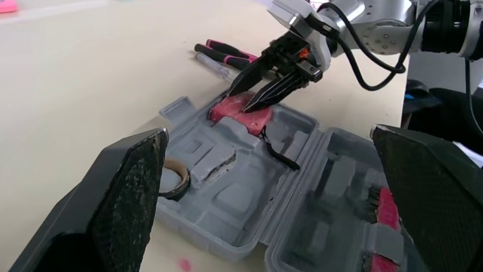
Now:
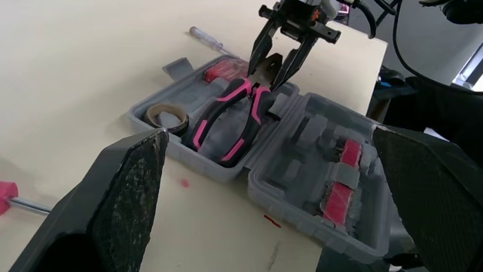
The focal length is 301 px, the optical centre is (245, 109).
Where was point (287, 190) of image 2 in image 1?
[315, 268]
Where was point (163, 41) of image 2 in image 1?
[163, 72]
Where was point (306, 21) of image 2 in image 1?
moved
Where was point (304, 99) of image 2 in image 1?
[326, 137]
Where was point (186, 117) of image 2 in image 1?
[187, 173]
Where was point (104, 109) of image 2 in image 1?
hidden
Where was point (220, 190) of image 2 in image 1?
out of view
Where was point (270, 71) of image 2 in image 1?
moved
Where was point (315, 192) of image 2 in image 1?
[350, 268]
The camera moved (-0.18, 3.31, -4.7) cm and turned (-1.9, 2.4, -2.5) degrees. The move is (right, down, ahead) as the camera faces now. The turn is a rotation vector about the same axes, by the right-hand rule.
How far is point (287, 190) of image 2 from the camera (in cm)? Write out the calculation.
Same point in image 1: (315, 268)
Lens distortion: small
With the camera's turn undone = (315, 268) rotated by (1.9, -2.4, 2.5) degrees = (294, 257)
Shift in y = 257 - 190 = 67 px
Pixels from centre = 257 - 109 = 148 px
Depth = (focal length × move down - pixels from centre × move ahead) / shift = (301 × 3.31 - 148 × (-4.7)) / 67 = (996.31 - (-695.6)) / 67 = 1691.91 / 67 = 25.3 cm
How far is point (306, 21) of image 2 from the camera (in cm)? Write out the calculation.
Same point in image 1: it moved, so can't triangulate
Depth by eye ≈ 30.0 cm
